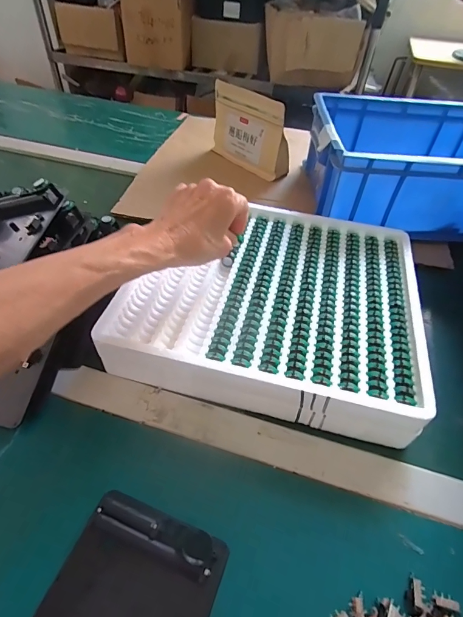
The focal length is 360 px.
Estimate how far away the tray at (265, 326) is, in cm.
42.6
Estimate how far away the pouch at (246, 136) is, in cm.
66.1
